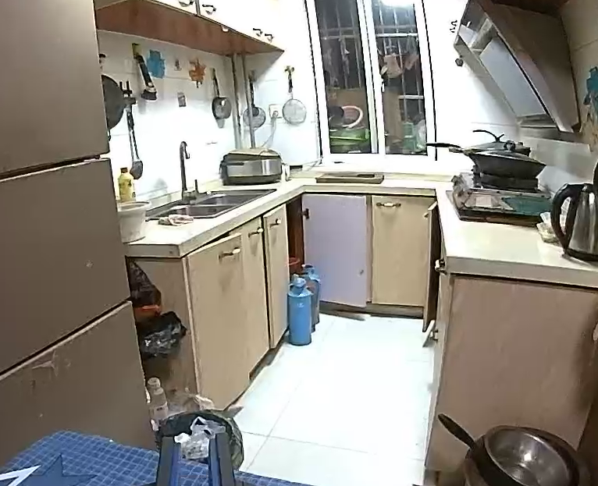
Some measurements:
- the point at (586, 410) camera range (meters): 1.21
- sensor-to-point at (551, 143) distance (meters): 1.89
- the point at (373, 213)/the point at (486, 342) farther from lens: point at (373, 213)
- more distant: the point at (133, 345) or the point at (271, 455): point at (271, 455)
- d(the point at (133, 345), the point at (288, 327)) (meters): 1.54
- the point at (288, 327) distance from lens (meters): 2.58
